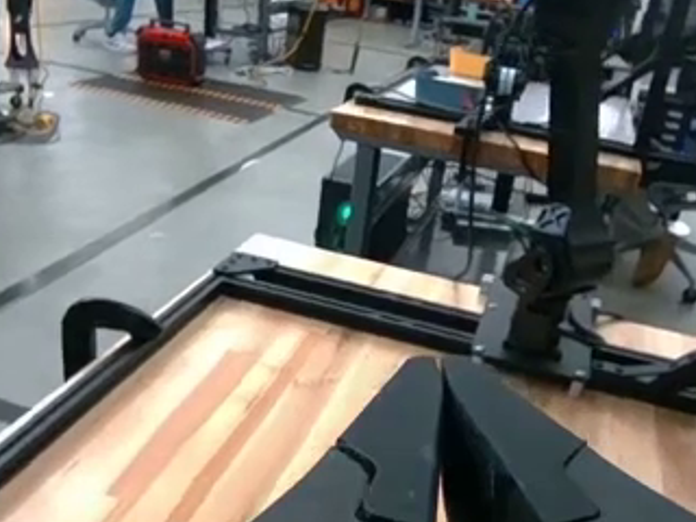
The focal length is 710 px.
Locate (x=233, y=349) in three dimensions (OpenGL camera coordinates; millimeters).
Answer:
(-118, -92, -743)

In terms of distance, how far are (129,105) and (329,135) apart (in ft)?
4.546

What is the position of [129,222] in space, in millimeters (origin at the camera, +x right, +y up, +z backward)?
(-956, 166, -3148)

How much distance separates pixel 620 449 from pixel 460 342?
20.2 centimetres

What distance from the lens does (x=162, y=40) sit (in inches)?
207.69

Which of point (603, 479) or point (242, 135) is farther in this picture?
point (242, 135)

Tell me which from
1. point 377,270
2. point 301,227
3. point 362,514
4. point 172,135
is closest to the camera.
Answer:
point 362,514

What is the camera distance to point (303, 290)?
0.853 m

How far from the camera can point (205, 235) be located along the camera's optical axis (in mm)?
3101

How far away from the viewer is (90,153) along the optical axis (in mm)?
3899

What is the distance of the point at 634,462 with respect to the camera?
2.080ft

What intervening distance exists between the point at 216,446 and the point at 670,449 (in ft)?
1.394

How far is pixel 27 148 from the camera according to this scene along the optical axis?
3.874 m

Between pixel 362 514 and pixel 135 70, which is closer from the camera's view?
pixel 362 514

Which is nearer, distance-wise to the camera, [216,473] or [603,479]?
[603,479]

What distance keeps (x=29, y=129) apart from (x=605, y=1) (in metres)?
4.002

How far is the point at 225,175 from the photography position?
3816 millimetres

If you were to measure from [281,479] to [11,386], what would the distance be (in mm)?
1733

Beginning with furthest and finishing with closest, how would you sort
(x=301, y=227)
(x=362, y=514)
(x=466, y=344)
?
(x=301, y=227), (x=466, y=344), (x=362, y=514)

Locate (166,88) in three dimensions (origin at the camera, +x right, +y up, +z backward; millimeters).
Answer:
(-1340, 1281, -5309)

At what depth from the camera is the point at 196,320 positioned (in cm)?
78.6

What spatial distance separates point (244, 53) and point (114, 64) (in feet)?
3.406

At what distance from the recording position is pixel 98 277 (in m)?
2.668
